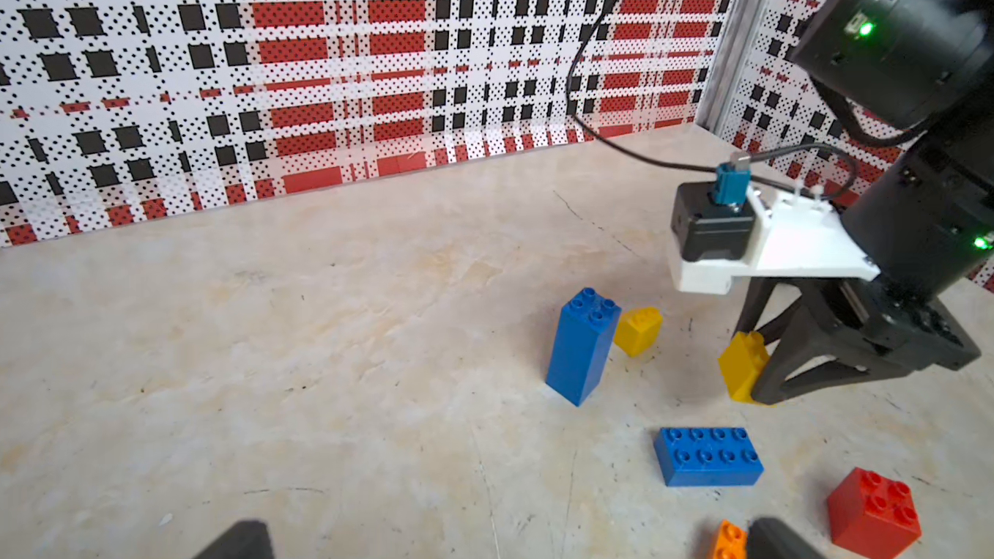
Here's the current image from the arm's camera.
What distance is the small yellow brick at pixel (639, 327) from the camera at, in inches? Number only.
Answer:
16.2
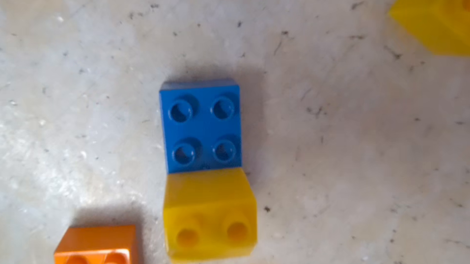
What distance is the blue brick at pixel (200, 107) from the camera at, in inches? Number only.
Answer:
5.1
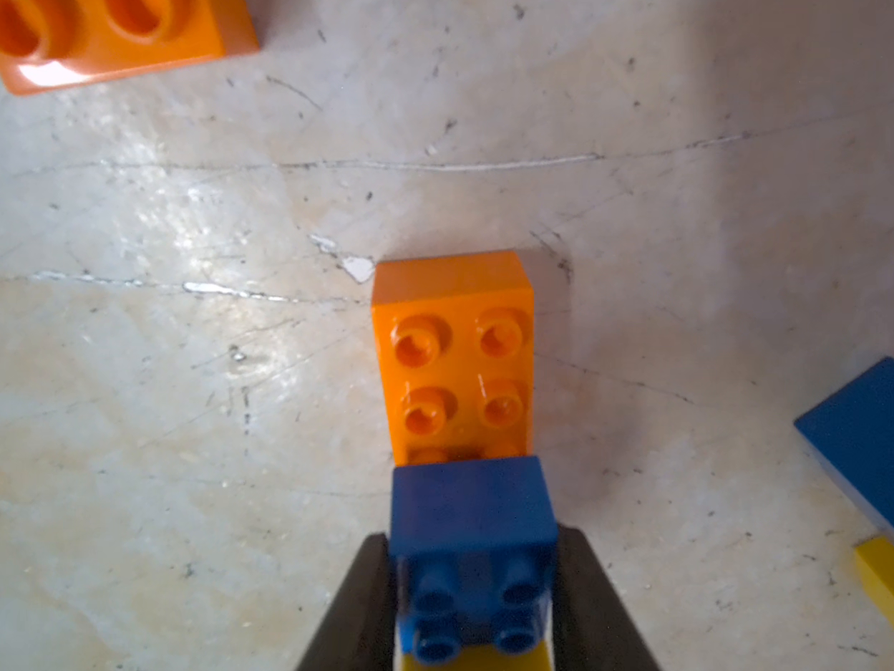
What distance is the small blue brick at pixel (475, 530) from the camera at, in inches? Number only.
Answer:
3.3
